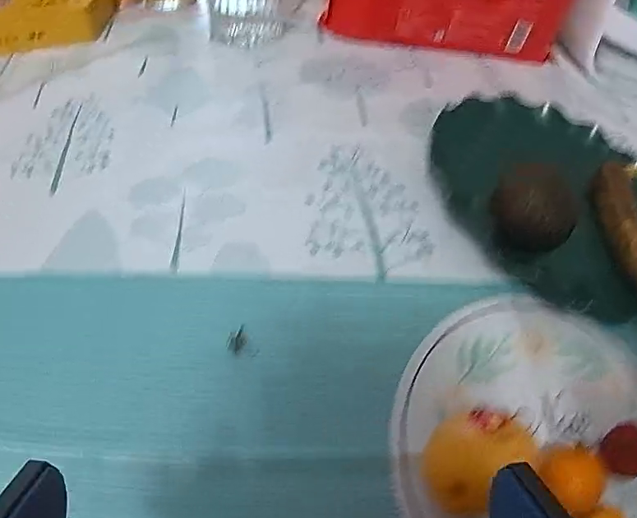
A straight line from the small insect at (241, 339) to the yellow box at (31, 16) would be 44.5 centimeters long.
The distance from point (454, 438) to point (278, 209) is 19.4 centimeters.
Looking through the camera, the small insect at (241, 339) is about 27.4 centimeters away.
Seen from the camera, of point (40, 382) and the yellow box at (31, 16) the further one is the yellow box at (31, 16).
